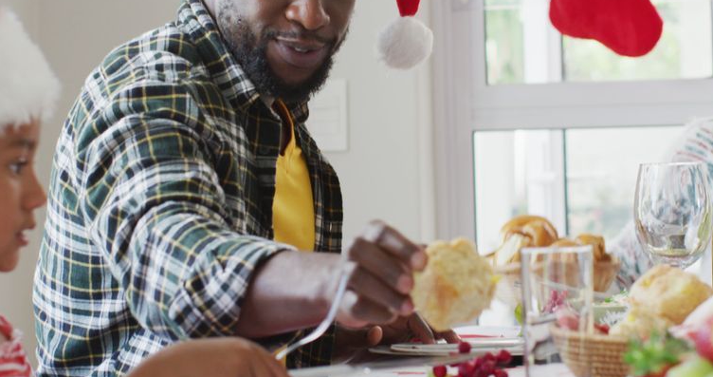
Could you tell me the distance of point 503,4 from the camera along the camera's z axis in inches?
127

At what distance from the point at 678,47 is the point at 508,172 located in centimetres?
55

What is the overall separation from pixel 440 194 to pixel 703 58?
2.55ft

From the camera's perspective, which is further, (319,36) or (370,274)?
(319,36)

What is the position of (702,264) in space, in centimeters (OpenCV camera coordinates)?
(47, 10, 166)

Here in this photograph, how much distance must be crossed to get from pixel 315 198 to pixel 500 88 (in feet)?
4.82

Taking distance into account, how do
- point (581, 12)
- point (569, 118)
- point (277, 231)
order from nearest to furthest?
point (277, 231), point (581, 12), point (569, 118)

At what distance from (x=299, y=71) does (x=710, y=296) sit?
33.6 inches

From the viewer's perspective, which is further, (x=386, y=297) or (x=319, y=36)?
(x=319, y=36)

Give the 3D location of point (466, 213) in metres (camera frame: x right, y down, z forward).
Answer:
(0.29, 0.06, 3.19)

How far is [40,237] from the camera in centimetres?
283

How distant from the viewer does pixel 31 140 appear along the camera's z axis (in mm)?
1016

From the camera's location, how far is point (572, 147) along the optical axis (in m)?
3.22

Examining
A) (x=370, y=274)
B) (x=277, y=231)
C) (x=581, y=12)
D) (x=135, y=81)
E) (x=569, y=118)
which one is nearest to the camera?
(x=370, y=274)

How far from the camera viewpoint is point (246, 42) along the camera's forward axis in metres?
1.75

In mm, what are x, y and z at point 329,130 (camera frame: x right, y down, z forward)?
(-65, -139, 2914)

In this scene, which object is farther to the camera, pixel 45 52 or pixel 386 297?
pixel 45 52

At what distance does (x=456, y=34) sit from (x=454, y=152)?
0.31m

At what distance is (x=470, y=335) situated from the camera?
1668 mm

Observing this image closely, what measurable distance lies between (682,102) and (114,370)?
2.12m

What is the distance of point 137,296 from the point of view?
122cm

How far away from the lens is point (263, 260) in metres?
1.09

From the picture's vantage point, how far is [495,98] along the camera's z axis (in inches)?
126
